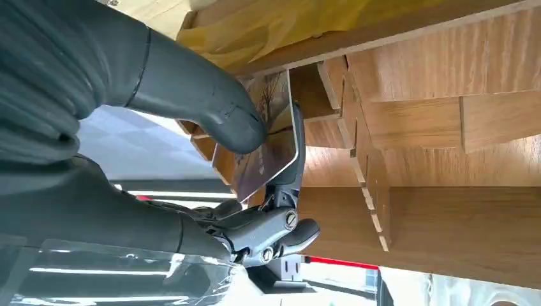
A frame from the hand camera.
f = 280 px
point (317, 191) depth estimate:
10 inches
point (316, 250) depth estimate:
9 inches
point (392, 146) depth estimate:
7 inches
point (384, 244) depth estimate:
8 inches
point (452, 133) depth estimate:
6 inches
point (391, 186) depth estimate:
9 inches
